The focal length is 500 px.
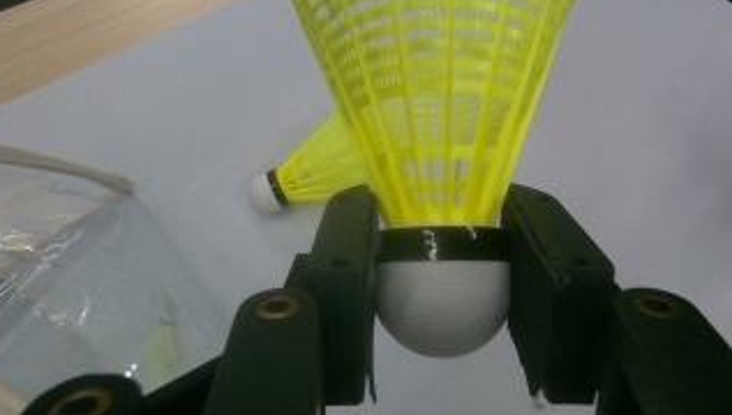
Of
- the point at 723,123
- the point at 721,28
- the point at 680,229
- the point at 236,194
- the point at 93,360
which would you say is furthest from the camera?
the point at 721,28

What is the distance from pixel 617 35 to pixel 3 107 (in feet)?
1.63

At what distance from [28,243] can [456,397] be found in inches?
10.82

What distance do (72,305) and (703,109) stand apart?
1.655ft

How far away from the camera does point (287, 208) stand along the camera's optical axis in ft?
1.13

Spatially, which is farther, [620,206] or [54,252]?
[620,206]

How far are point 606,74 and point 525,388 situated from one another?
0.28 metres

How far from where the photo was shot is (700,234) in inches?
14.71

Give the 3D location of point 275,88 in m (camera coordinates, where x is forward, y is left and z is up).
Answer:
(0.380, 0.068, 0.090)

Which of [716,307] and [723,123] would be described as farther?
[723,123]

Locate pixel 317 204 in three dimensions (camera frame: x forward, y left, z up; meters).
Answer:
(0.348, 0.033, 0.003)

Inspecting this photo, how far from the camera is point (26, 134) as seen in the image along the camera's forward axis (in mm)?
344

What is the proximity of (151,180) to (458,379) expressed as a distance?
0.24 metres

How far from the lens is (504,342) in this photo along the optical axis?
32.5cm

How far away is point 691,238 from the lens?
0.37 meters

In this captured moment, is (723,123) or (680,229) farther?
(723,123)

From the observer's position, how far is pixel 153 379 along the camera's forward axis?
0.29 metres

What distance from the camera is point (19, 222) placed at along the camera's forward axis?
312 mm

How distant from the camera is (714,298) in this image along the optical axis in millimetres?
354

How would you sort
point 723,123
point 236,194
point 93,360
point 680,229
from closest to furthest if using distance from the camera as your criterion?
point 93,360 < point 236,194 < point 680,229 < point 723,123

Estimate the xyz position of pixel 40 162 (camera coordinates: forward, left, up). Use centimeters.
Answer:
(26.8, 17.0, 2.4)

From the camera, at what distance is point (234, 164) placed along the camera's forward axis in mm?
353

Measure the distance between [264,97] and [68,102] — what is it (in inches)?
5.27
